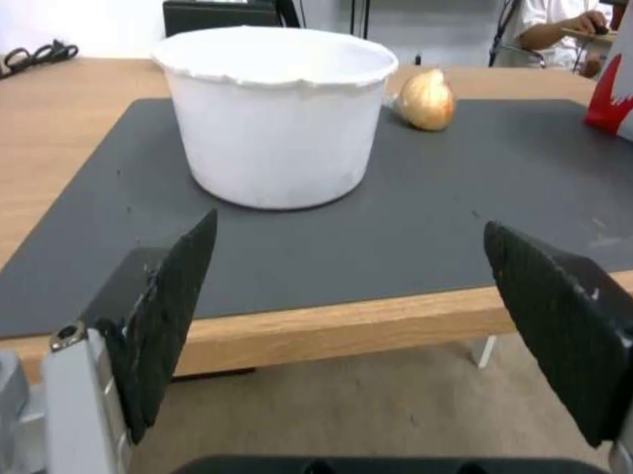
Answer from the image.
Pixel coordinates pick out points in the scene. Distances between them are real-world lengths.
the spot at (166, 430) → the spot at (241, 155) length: 38.1 inches
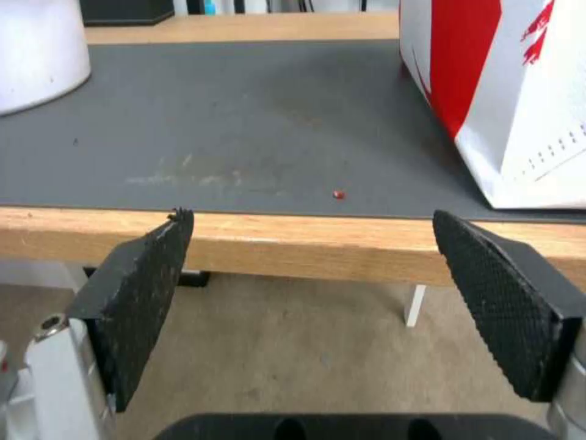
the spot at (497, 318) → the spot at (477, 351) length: 44.9 inches
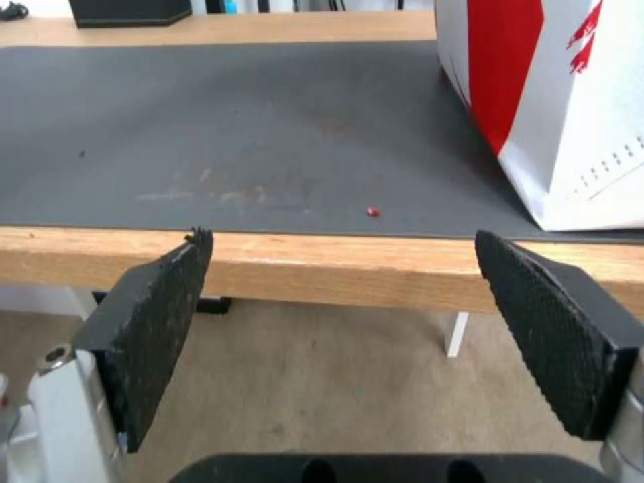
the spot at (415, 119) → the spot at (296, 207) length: 6.4 inches
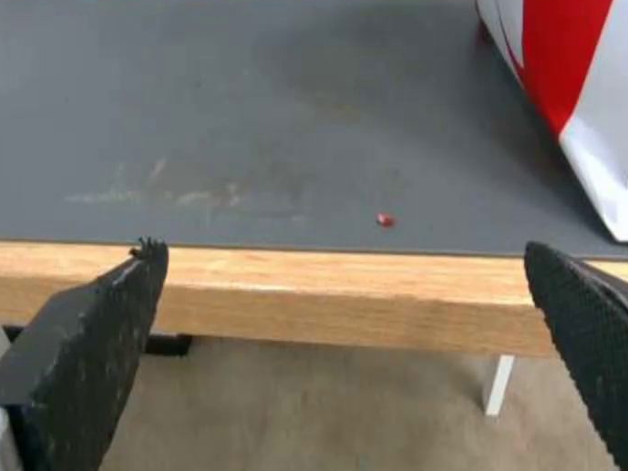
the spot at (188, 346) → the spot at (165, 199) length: 42.3 inches
